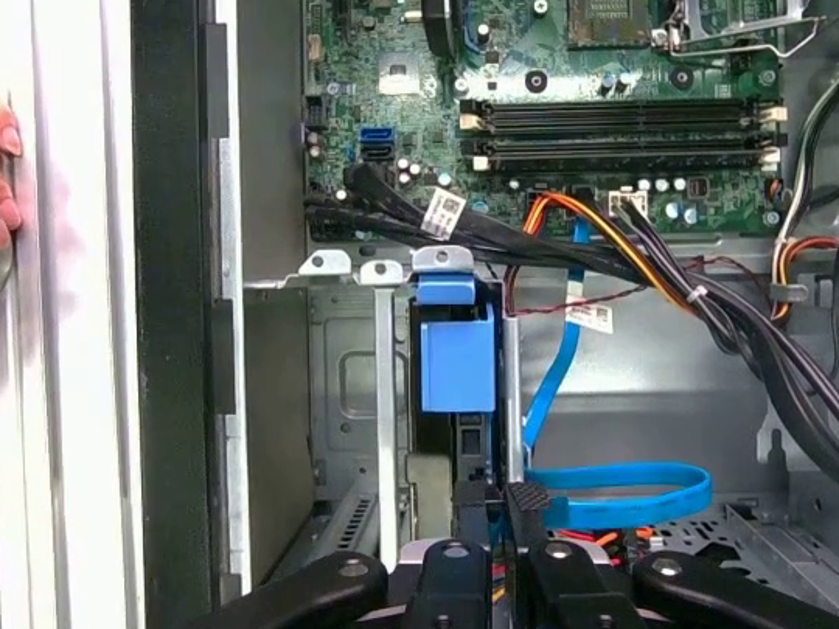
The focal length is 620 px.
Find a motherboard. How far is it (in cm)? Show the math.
Pixel: (488, 64)
Endpoints: (306, 64), (779, 64)
Size in pixels = 779 - 306 = 473 px
Physical size ~ 24.4 cm
Depth = focal length * physical size / size in pixels = 620 * 24.4 / 473 = 32.0 cm
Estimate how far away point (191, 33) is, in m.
0.16
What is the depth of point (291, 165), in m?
0.29
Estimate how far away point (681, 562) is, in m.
0.11
